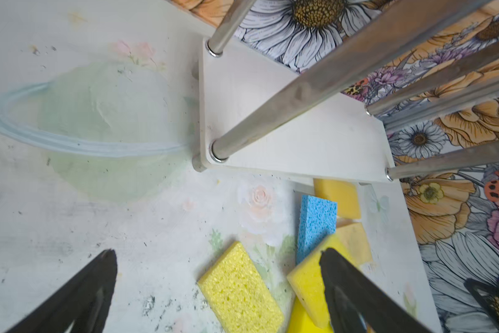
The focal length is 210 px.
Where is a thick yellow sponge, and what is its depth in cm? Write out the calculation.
Position in the image: (242, 303)
Edges: (214, 312), (264, 283)
Span in pixels = √((264 − 214)² + (312 − 283)²) = 58 px
Physical span ≈ 7.9 cm
Depth = focal length × physical span / span in pixels = 210 × 7.9 / 58 = 28.6 cm
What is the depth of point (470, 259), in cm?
56.3
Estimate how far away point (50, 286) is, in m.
0.21
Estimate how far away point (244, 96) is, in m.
0.34
